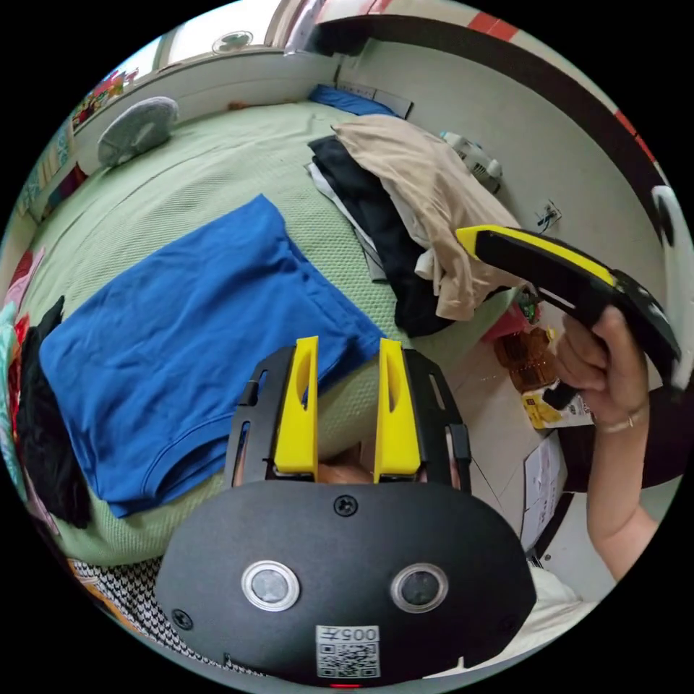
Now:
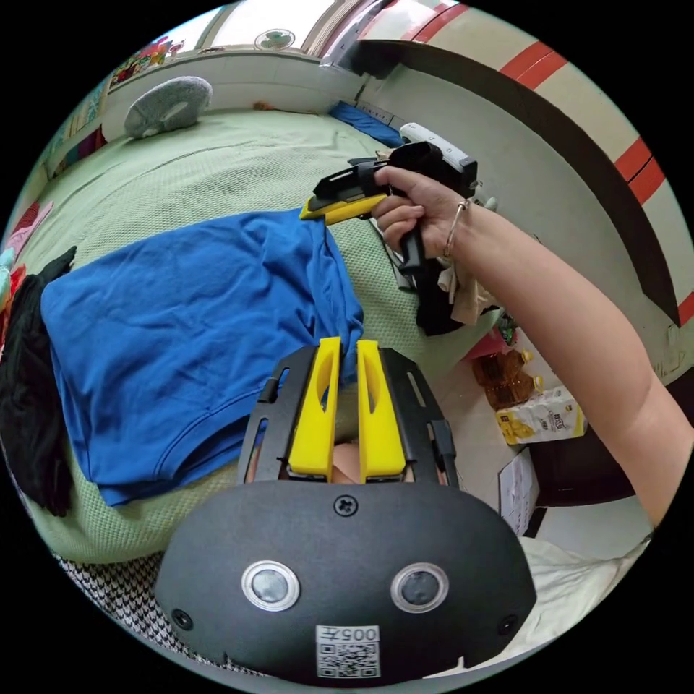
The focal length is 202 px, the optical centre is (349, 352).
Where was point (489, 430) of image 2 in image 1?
[515, 414]
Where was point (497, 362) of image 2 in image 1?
[520, 341]
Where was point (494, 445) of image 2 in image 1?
[519, 430]
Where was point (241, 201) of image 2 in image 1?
[197, 216]
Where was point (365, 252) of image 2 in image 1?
[329, 244]
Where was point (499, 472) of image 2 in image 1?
[524, 459]
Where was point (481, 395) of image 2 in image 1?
[504, 376]
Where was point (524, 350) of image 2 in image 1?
[549, 328]
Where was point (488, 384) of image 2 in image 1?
[512, 365]
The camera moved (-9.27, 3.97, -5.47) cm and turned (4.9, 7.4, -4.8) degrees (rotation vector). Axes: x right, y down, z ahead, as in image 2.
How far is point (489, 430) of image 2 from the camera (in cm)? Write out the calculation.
In image 1: (515, 414)
Lens distortion: too large to triangulate
Estimated depth ≈ 122.2 cm
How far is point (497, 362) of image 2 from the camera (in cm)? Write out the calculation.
In image 1: (520, 341)
Lens distortion: too large to triangulate
Estimated depth ≈ 114.9 cm
